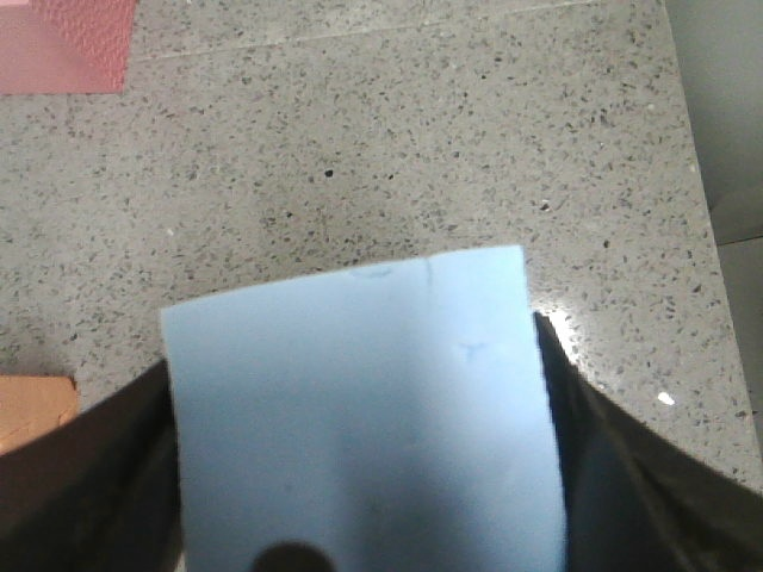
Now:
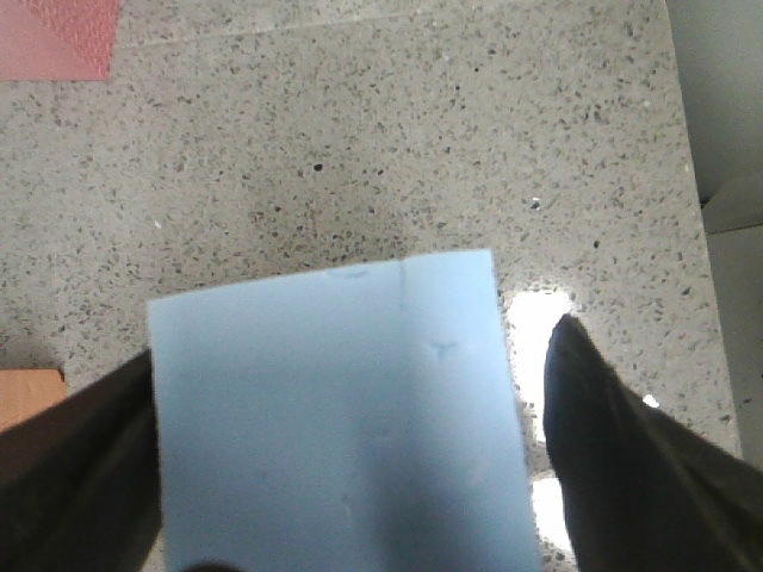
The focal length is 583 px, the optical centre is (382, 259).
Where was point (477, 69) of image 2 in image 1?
[484, 77]
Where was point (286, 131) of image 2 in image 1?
[297, 139]
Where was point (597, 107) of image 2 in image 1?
[603, 111]
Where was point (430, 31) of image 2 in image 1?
[438, 41]
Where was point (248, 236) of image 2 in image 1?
[260, 242]
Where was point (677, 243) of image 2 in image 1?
[686, 242]
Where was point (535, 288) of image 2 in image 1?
[547, 289]
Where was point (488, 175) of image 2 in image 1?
[497, 178]
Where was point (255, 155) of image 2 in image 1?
[267, 163]
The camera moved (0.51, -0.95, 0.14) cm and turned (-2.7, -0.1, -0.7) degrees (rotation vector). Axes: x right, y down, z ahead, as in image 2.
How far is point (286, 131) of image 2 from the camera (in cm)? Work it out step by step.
In image 1: (297, 139)
Lens distortion: small
Corrected for the turn = (297, 139) rotated by (2.7, 0.1, 0.7) degrees = (299, 109)
Disparity in y = 109 − 131 = -22 px
Pixels from centre = 109 − 259 = -150 px
Depth = (focal length × move down − pixels from centre × move ahead) / disparity = (583 × (-0.95) − (-150) × 0.14) / (-22) = (-553.85 − (-21)) / (-22) = -532.85 / (-22) = 24.2 cm
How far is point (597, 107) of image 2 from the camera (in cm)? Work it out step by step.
In image 1: (603, 111)
Lens distortion: small
Corrected for the turn = (603, 111) rotated by (2.7, 0.1, 0.7) degrees = (609, 84)
Disparity in y = 84 − 107 = -23 px
Pixels from centre = 84 − 259 = -175 px
Depth = (focal length × move down − pixels from centre × move ahead) / disparity = (583 × (-0.95) − (-175) × 0.14) / (-23) = (-553.85 − (-24.5)) / (-23) = -529.35 / (-23) = 23.0 cm
